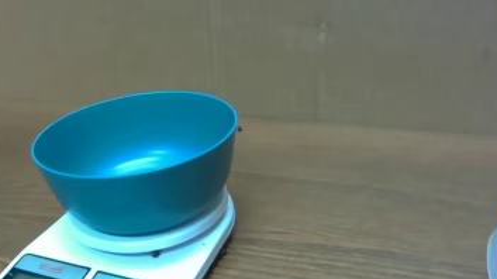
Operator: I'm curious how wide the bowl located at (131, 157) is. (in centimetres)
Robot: Roughly 13.7 cm.
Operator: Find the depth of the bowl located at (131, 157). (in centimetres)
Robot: Roughly 45.3 cm.
